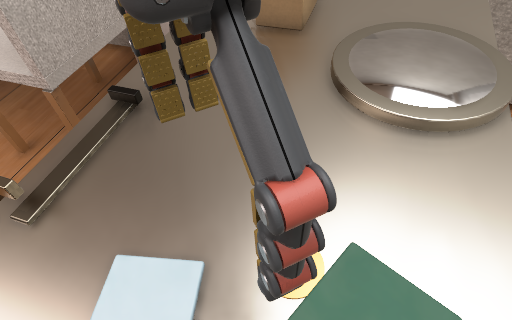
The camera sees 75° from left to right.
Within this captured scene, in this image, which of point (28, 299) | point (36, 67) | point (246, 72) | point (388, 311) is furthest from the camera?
point (36, 67)

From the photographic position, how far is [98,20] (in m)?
1.256

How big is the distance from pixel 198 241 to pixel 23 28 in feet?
3.366

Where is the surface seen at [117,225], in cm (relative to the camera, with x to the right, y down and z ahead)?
(-14.9, 7.0, 36.1)

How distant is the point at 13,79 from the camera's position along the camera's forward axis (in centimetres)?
116.7

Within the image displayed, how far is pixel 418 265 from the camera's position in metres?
0.313

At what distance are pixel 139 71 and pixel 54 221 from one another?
0.930ft

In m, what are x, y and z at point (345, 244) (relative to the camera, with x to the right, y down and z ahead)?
(0.088, 0.083, 0.331)

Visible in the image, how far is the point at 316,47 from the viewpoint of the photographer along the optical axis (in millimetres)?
569

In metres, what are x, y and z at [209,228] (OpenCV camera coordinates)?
(-0.049, 0.072, 0.352)

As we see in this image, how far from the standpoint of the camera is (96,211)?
37.5cm

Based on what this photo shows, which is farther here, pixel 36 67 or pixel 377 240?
pixel 36 67

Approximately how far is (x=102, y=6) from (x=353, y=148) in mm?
1230

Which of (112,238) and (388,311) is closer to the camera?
(388,311)

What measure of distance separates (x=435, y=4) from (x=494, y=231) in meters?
0.495

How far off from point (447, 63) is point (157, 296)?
0.483m

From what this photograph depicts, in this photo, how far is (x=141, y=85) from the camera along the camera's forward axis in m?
0.528

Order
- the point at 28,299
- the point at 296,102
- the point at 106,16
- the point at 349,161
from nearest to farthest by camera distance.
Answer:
the point at 28,299 → the point at 349,161 → the point at 296,102 → the point at 106,16

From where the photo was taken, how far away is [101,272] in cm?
32.7

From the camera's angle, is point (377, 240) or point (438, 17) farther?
point (438, 17)

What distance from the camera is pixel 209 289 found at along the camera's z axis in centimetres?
31.0

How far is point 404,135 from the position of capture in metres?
0.423

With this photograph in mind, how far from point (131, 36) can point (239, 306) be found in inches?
9.21
